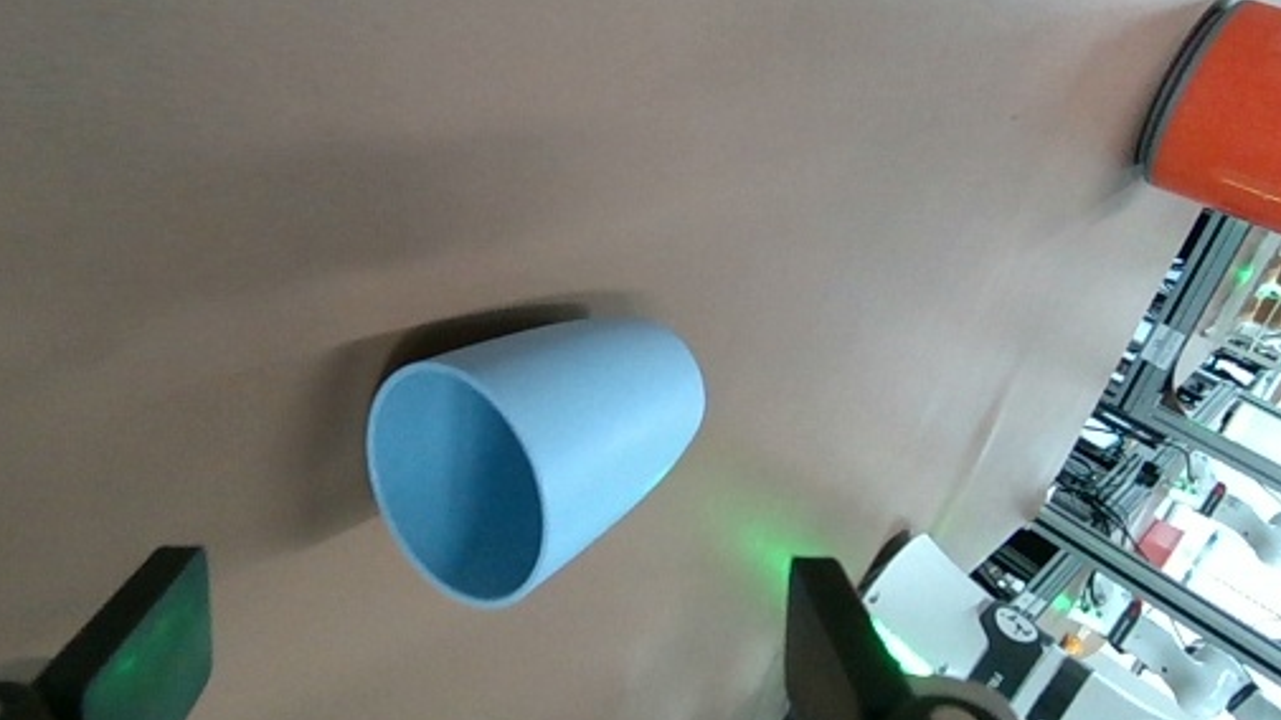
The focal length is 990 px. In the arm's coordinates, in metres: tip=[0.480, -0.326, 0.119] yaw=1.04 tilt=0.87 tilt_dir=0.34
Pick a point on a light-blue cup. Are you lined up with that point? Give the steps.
Light-blue cup: at (556, 424)
Where the gripper would land, going straight down: (167, 281)
Gap right in the picture ≈ 0.078 m
Gap up in the picture ≈ -0.063 m
Picture right, in the arm's axes = (cos(yaw), sin(yaw)) = (cos(1.04), sin(1.04)) = (0.506, 0.862)
Picture up, in the arm's axes = (-sin(yaw), cos(yaw)) = (-0.862, 0.506)
Move = gap right × picture right + gap up × picture up = 0.078 × (0.506, 0.862) + (-0.063) × (-0.862, 0.506) = (0.094, 0.035) m
Target = tip + move = (0.480, -0.326) + (0.094, 0.035) = (0.574, -0.291) m
Length of the move = √(0.094² + 0.035²) = 0.100 m
Lined up (within 0.02 m)? 0.100 ≥ 0.02, so no
